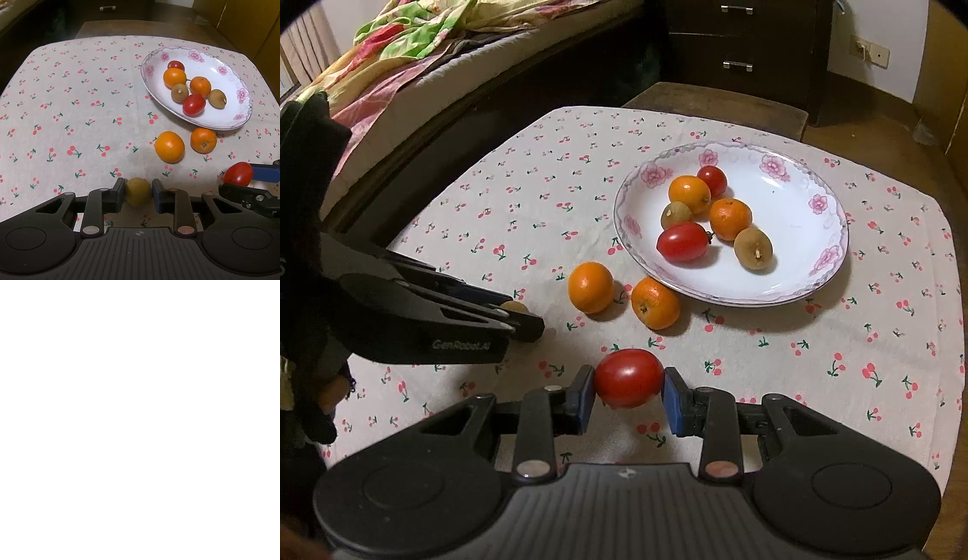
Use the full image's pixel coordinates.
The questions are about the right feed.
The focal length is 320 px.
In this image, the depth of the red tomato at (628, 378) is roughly 13.2 cm.
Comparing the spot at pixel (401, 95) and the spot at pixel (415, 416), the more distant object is the spot at pixel (401, 95).
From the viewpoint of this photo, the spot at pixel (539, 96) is 51.3 cm away.
